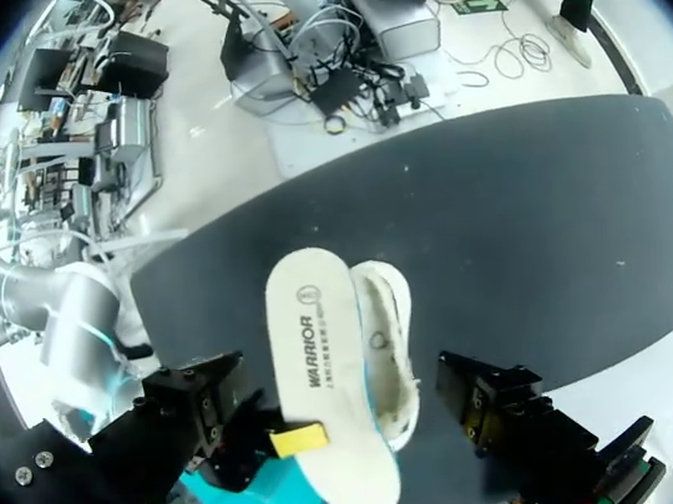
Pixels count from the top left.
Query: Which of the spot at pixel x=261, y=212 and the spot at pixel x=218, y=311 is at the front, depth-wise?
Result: spot at pixel x=261, y=212
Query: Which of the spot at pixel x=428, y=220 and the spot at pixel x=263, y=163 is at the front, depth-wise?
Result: spot at pixel x=428, y=220
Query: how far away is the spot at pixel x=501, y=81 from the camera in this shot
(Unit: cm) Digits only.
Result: 76.5
